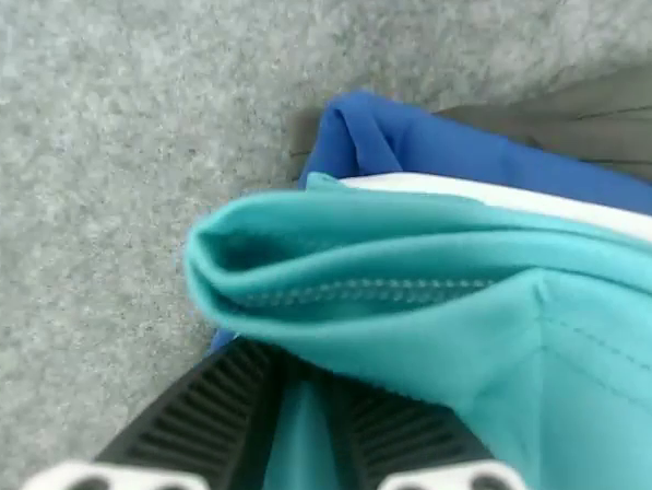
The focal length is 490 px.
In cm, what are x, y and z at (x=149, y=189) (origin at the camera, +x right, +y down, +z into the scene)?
(-5.6, -1.8, 16.0)

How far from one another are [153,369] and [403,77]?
0.121 meters

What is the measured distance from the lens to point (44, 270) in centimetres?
15.9

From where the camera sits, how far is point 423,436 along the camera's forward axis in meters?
0.087

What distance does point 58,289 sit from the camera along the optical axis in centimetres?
15.8

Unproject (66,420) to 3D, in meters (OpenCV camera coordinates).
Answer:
(-0.080, 0.054, 0.155)

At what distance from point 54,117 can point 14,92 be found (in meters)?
0.016

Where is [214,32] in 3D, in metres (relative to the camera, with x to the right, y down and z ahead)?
(-0.036, -0.069, 0.162)

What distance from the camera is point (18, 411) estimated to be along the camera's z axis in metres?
0.156

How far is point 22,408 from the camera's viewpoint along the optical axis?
15.6 centimetres

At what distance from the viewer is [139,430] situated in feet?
0.283

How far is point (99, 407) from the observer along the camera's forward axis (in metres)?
0.155

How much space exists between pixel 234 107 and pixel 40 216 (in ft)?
0.230

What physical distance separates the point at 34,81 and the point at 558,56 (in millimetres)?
170

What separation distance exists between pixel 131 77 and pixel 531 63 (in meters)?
0.130

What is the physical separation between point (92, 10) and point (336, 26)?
0.081 meters

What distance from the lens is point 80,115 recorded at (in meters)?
0.162

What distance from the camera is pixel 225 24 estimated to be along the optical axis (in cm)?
16.2
